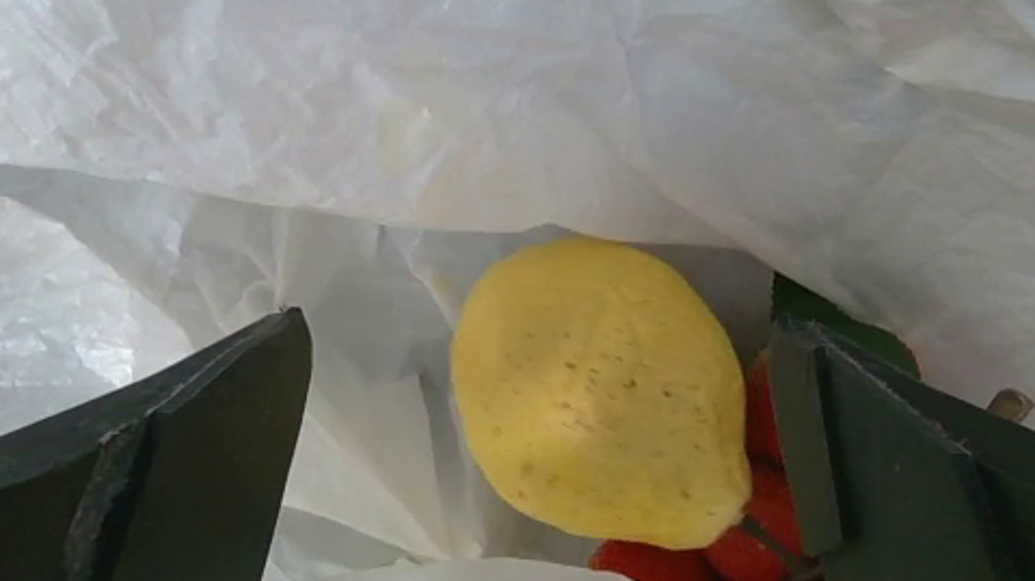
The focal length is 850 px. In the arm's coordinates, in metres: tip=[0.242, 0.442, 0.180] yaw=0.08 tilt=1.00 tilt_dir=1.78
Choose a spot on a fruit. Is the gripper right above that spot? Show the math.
Fruit: pixel (569, 400)
Going straight down, the gripper lands at: (553, 344)
Gap right in the image ≈ 0.003 m
Gap up in the image ≈ -0.010 m
Image right, in the arm's axes = (cos(yaw), sin(yaw)) = (cos(0.08), sin(0.08)) = (0.997, 0.080)
Image up, in the arm's axes = (-sin(yaw), cos(yaw)) = (-0.080, 0.997)
Move = gap right * image right + gap up * image up = 0.003 * (0.997, 0.080) + (-0.010) * (-0.080, 0.997) = (0.004, -0.010) m
Goal = tip + move = (0.242, 0.442) + (0.004, -0.010) = (0.246, 0.432) m
Distance to move = sqrt(0.004^2 + (-0.010)^2) = 0.011 m
Lined up (within 0.02 m)? 0.011 < 0.02, so yes
